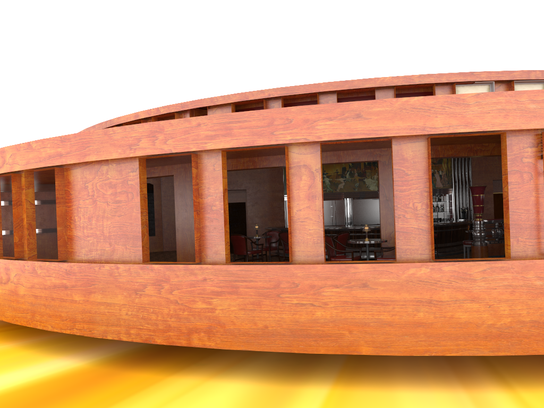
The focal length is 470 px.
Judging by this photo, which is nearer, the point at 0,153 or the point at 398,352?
the point at 398,352

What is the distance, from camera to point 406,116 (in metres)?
5.39

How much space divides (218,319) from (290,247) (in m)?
1.30

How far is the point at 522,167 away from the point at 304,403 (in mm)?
3693

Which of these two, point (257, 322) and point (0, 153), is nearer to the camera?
point (257, 322)

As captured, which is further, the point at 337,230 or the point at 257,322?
the point at 337,230

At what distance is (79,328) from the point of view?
22.7 feet

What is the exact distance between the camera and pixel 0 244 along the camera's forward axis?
853 centimetres

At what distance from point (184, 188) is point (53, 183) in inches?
234

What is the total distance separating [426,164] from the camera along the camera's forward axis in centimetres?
558

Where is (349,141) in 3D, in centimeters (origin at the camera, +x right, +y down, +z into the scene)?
(91, -82, 557)

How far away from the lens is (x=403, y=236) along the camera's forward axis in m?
5.62

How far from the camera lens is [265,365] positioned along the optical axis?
21.7 feet

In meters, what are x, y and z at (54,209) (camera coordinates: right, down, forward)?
(-6.26, -0.04, 13.60)

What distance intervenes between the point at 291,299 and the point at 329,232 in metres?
9.48

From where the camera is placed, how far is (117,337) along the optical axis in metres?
6.58

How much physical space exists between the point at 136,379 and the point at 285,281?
2455 mm

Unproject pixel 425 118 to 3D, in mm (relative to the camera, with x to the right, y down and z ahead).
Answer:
(1747, -1046, 5369)

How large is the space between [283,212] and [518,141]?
482 inches

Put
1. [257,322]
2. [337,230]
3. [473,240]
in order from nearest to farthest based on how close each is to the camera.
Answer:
[257,322] < [473,240] < [337,230]

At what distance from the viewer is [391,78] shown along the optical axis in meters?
8.11

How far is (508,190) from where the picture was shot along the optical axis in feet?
18.0

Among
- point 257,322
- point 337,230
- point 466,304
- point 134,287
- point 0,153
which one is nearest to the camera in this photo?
point 466,304
